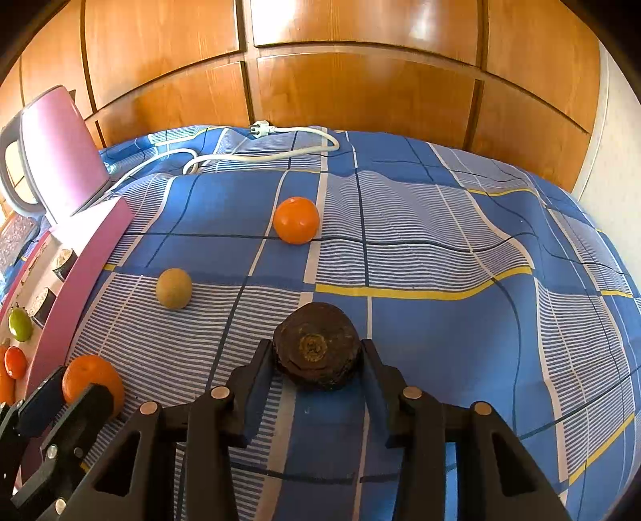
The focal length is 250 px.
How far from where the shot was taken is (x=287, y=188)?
229mm

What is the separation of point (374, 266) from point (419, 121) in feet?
1.121

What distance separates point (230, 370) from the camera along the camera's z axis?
0.119 metres

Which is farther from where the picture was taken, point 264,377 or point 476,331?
point 476,331

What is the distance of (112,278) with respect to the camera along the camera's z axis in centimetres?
16.3

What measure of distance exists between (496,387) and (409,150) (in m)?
0.319

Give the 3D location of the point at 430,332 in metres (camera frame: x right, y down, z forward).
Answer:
(0.067, 0.032, 0.131)

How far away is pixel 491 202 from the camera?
224mm

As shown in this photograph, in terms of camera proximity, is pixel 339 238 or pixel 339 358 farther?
pixel 339 238

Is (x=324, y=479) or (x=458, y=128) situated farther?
(x=458, y=128)

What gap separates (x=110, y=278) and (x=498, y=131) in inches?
24.28

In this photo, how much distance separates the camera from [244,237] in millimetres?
191

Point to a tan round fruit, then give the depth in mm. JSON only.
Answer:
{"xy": [174, 289], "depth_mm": 135}

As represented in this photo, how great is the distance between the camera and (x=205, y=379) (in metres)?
0.115

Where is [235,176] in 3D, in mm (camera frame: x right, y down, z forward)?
(-86, -110, 241)

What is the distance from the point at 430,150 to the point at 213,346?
37.4 cm

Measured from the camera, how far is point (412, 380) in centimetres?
11.3

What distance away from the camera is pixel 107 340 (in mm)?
124
